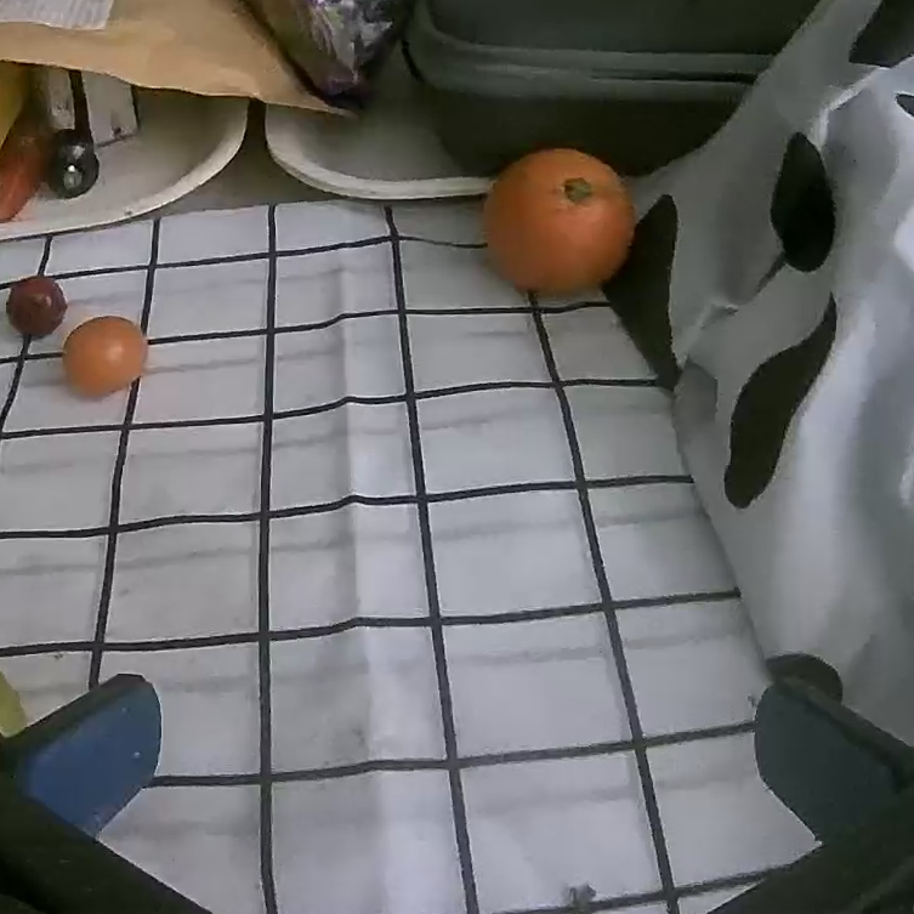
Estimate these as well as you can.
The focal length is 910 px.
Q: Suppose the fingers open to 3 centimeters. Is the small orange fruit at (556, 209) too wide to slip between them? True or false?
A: true
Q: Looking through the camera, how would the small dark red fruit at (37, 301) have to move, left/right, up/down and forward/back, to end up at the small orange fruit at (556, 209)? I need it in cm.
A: right by 17.9 centimeters, then up by 2.4 centimeters, then back by 1.1 centimeters
